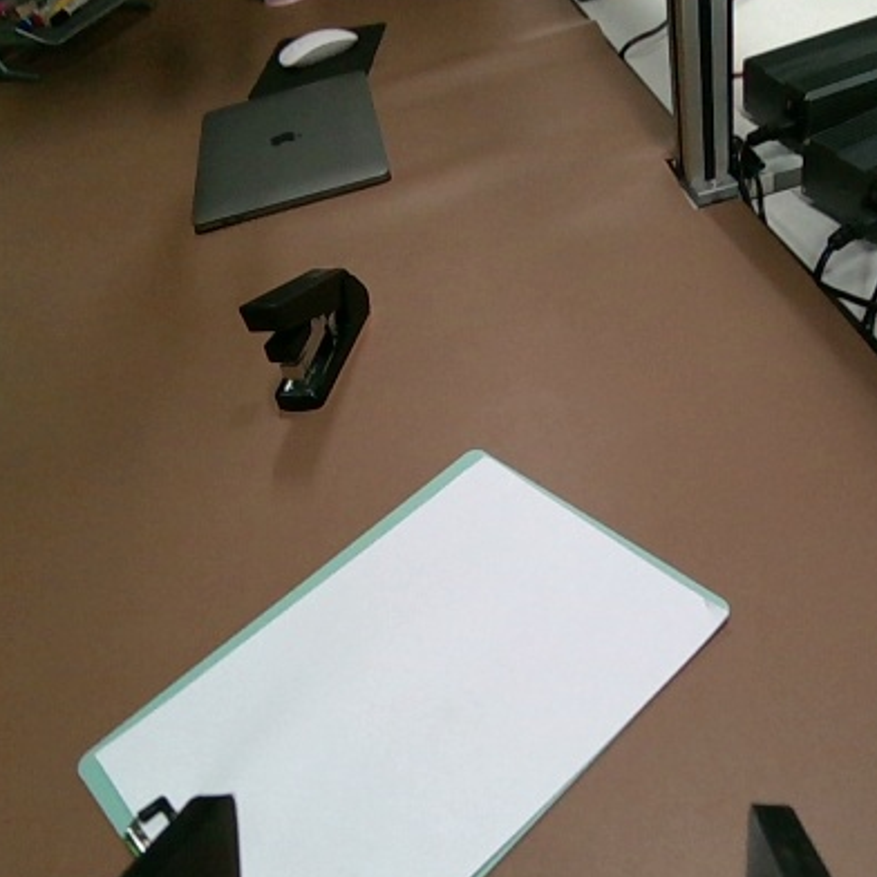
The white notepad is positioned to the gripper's left.
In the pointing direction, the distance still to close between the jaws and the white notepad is 294 millimeters.
